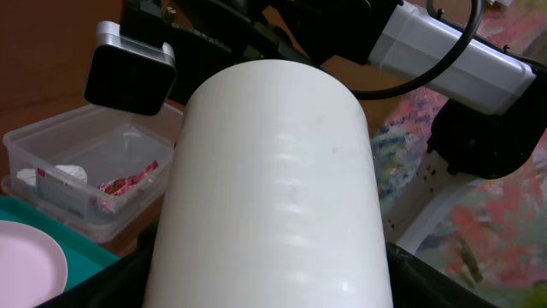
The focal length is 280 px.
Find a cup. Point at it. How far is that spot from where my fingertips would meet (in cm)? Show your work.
Where the fingertips would meet: at (271, 253), depth ≈ 9.5 cm
Cup: at (273, 171), depth ≈ 7.0 cm
Ahead = object depth - fingertip depth = 7.0 - 9.5 = -2.5 cm
Right of the fingertips ≈ 0.1 cm
Down from the fingertips ≈ -3.0 cm
Distance = √(ahead² + right² + down²) = √((-2.5)² + 0.1² + (-3.0)²) = 3.9 cm
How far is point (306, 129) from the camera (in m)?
0.079
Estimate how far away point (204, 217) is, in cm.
6.6
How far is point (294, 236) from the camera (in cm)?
6.2
